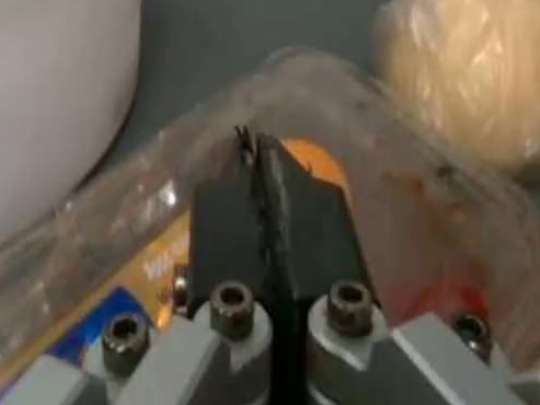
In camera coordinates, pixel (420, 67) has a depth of 8.0 in.
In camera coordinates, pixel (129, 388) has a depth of 2.8 in.
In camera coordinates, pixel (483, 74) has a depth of 7.6 in.
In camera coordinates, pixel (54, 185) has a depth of 8.1 in.
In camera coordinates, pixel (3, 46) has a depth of 6.1 in.
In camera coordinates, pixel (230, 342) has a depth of 3.6 in.
